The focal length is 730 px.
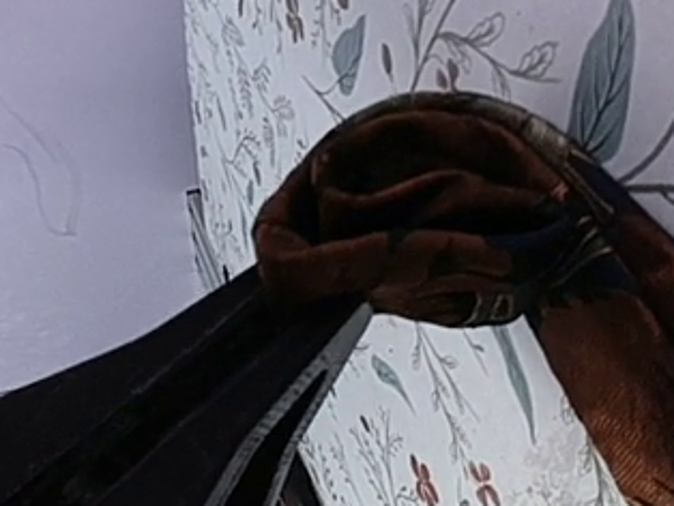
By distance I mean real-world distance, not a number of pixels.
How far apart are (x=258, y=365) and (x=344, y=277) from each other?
1.9 centimetres

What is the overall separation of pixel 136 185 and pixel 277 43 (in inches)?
13.97

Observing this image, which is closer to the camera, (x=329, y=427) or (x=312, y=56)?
(x=312, y=56)

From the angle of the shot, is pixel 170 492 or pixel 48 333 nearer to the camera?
pixel 170 492

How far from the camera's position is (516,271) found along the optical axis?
0.115 meters

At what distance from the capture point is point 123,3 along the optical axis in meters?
0.501

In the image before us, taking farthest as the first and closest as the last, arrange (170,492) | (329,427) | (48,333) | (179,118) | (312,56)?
(48,333), (179,118), (329,427), (312,56), (170,492)

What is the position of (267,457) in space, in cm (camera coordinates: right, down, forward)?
(-1.3, 3.8, 13.4)

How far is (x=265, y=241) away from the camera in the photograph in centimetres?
11.3

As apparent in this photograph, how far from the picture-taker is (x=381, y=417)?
25.6 cm

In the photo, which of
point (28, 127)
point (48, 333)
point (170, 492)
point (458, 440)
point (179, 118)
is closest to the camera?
point (170, 492)

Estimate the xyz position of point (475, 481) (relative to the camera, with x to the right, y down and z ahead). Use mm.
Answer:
(37, 62, 190)

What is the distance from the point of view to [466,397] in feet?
0.603

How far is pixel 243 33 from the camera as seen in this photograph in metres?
0.320

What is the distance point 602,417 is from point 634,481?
12mm

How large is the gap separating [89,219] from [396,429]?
1.405ft

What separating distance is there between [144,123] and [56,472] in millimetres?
494

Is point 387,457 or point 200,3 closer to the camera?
point 387,457

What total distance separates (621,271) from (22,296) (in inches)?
23.63

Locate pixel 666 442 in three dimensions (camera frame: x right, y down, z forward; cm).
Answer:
(4.8, 2.9, 9.8)

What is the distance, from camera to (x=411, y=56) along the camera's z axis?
0.169 m

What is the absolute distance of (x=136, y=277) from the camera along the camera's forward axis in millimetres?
646

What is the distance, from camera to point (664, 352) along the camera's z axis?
0.326ft
